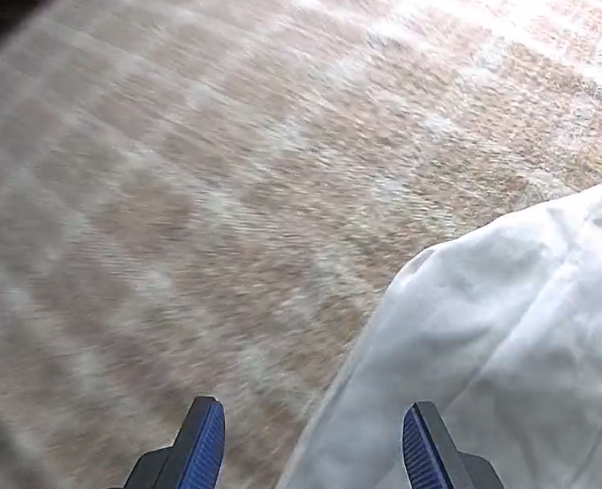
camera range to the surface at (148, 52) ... 19.2 centimetres
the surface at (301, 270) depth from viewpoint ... 14.1 centimetres
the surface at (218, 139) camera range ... 16.5 centimetres
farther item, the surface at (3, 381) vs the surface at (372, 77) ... the surface at (372, 77)
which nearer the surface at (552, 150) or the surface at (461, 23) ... the surface at (552, 150)
